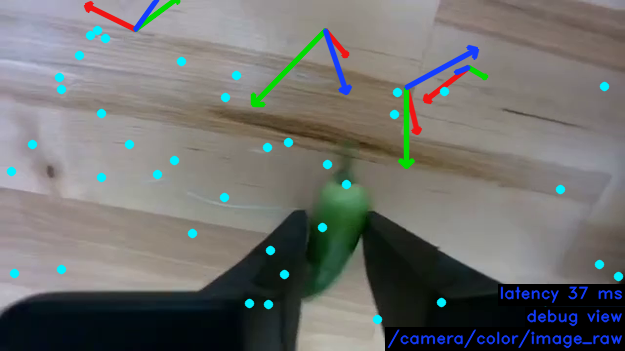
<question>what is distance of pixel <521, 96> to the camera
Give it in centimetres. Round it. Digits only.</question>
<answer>9</answer>
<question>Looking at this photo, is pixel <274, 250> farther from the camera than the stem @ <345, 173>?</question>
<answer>no</answer>
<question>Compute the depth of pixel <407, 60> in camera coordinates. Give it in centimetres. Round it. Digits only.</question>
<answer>9</answer>
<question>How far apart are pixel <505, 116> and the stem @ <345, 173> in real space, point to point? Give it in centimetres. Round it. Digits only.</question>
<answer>5</answer>
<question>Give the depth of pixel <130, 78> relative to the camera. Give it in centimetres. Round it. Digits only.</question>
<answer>9</answer>
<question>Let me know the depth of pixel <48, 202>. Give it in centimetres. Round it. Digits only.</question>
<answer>11</answer>
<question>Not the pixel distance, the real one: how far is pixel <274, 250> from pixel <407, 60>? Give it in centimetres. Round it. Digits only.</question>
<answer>6</answer>
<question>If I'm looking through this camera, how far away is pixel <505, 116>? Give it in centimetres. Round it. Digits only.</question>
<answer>9</answer>
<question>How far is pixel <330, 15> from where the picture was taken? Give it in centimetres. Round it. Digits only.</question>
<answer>9</answer>
